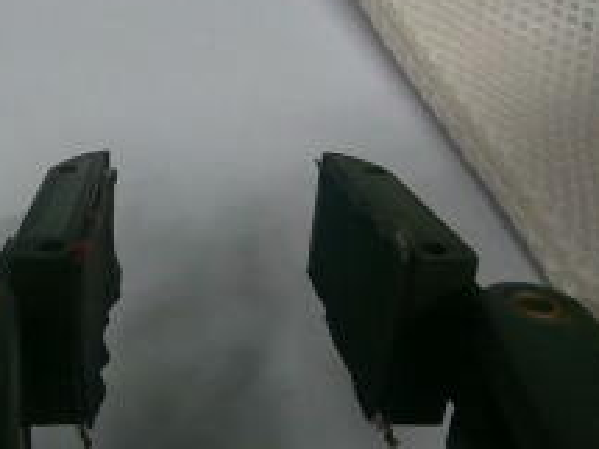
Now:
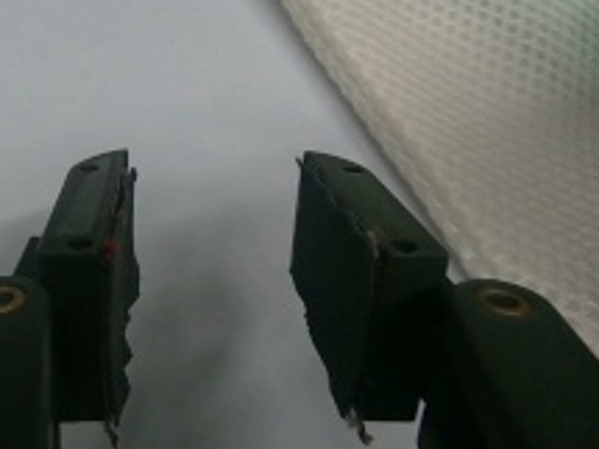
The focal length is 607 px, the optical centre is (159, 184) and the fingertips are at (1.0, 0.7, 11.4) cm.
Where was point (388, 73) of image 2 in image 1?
[471, 78]
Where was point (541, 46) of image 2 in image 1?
out of view
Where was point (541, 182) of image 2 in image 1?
out of view
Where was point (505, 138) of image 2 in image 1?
[595, 146]
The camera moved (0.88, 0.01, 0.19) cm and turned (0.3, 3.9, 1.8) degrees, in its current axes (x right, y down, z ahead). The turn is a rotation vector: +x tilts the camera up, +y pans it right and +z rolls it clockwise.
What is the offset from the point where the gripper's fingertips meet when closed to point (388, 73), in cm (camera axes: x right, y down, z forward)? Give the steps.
In image 1: (471, 78)
Lens distortion: small
Corrected for the turn = (471, 78) rotated by (-0.3, -3.9, -1.8) degrees = (417, 76)
Parallax in x = 417 - 388 = 29 px
Pixels from centre = 417 - 159 = 258 px
Depth = (focal length × move right - pixels from centre × move ahead) / parallax = (607 × 0.88 - 258 × 0.19) / 29 = (534.16 - 49.02) / 29 = 485.14 / 29 = 16.7 cm
Right of the camera = (x - centre x) × depth / focal length = (388 - 159) × 16.7 / 607 = 6.3 cm
Down from the camera = (y - centre y) × depth / focal length = (73 - 184) × 16.7 / 607 = -3.1 cm
Offset = (right, down, depth) - fingertips = (6.3, -3.1, 16.7) - (1.0, 0.7, 11.4) = (5.3, -3.8, 5.3) cm
Would the fingertips close on that exact spot? no
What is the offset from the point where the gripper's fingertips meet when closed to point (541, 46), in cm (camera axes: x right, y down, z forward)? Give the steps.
In image 1: out of view, so can't triangulate
Estimated depth ≈ 16.8 cm
Right of the camera ≈ 10.7 cm
Down from the camera ≈ -3.9 cm
Offset = (right, down, depth) - fingertips = (10.7, -3.9, 16.8) - (1.0, 0.7, 11.4) = (9.7, -4.6, 5.4) cm
Would the fingertips close on that exact spot? no
